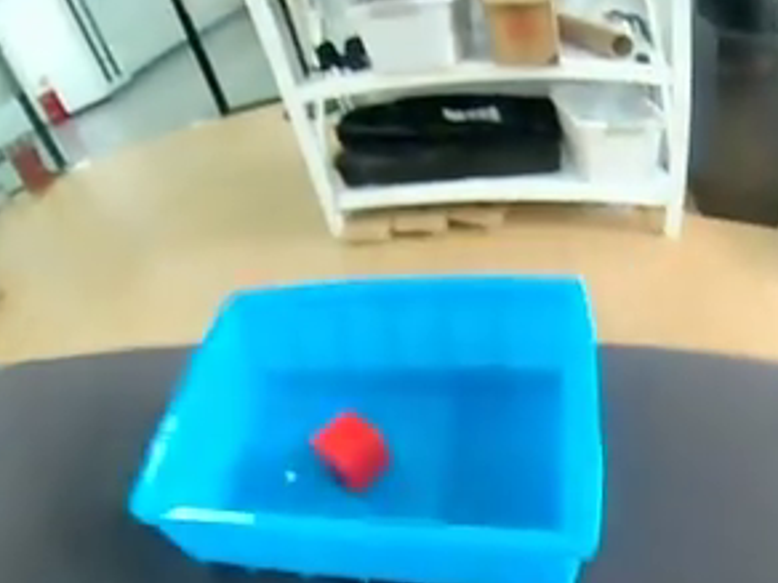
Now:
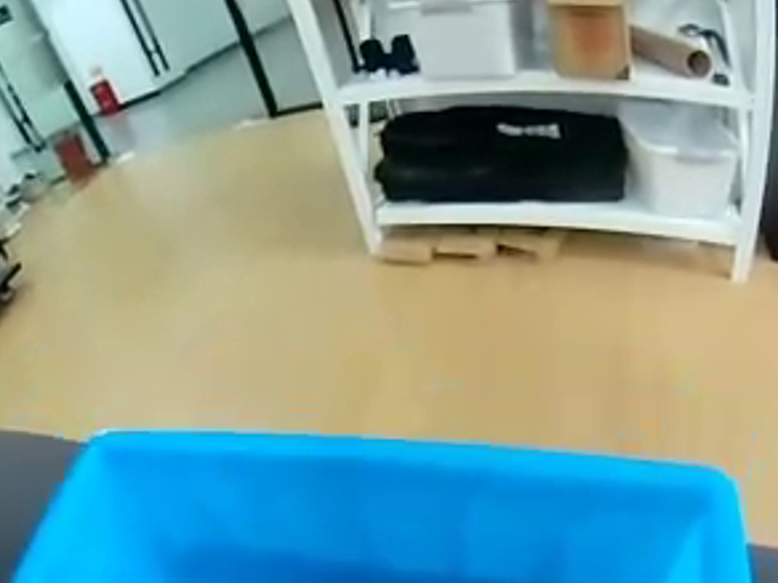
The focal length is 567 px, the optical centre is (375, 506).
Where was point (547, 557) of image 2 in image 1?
[509, 339]
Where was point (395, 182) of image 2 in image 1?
[354, 169]
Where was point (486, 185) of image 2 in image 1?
[435, 166]
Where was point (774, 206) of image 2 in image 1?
[699, 167]
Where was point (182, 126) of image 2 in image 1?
[134, 130]
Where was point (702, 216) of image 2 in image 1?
[633, 182]
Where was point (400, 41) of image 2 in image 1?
[353, 42]
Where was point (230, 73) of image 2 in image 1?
[178, 76]
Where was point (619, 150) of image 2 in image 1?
[554, 127]
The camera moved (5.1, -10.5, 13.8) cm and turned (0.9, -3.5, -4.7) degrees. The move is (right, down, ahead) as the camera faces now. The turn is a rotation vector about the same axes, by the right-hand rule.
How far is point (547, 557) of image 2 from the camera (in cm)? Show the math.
In image 1: (509, 339)
Lens distortion: too large to triangulate
Depth ≈ 18.0 cm
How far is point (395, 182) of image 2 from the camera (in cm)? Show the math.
In image 1: (354, 169)
Lens distortion: too large to triangulate
Depth ≈ 141.5 cm
